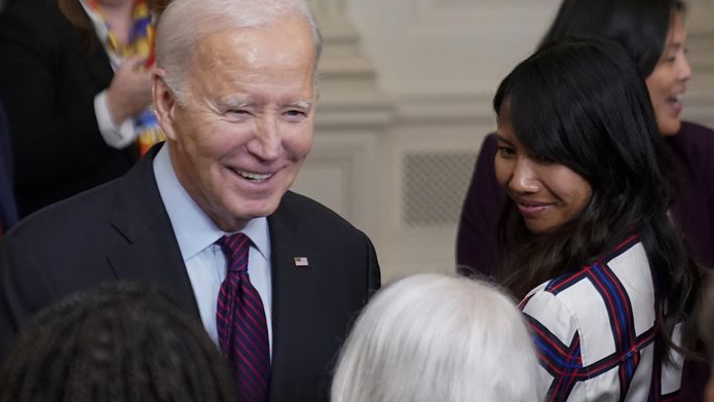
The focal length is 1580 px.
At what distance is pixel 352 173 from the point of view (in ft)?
19.4

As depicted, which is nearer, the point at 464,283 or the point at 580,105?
the point at 464,283

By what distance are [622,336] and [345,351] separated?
2.06 ft

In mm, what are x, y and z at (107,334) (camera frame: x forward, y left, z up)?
(1534, 244, -131)

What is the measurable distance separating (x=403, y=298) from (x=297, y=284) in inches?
21.8

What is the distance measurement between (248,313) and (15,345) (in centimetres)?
85

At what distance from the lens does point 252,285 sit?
2444 millimetres

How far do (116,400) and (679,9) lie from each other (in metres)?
2.50

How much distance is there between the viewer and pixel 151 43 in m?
4.16

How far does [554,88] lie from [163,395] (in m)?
1.29

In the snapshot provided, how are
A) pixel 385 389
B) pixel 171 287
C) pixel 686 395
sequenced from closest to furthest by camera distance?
1. pixel 385 389
2. pixel 171 287
3. pixel 686 395

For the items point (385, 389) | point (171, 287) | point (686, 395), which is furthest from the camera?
point (686, 395)

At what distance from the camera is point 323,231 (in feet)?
8.44

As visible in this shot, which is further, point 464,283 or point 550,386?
point 550,386

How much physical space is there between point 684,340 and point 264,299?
683 millimetres

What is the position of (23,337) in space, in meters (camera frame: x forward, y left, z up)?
(1.58, 0.34, -0.14)

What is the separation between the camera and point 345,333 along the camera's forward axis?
249cm

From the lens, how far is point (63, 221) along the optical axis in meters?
2.36

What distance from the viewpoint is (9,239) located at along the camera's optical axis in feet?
7.68

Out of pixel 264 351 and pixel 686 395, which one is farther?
pixel 686 395

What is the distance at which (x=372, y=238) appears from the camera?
19.8ft

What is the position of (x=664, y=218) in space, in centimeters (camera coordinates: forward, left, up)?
(261, -51, -3)

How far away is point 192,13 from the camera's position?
2.40 m
